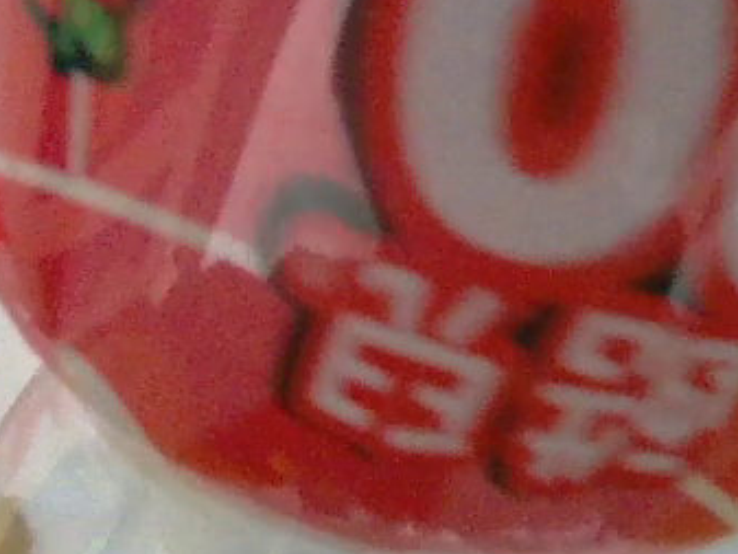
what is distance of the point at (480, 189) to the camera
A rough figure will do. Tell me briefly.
Around 8 cm.
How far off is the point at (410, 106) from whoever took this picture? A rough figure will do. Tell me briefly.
Roughly 8 cm.
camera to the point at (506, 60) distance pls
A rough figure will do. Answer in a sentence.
I'd estimate 8 cm.
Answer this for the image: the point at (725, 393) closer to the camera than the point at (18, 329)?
Yes
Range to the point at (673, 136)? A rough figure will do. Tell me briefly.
Approximately 8 cm.
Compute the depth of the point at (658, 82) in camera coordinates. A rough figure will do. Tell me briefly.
About 8 cm from the camera.
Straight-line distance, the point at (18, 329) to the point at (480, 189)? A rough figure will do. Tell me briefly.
Approximately 8 cm.
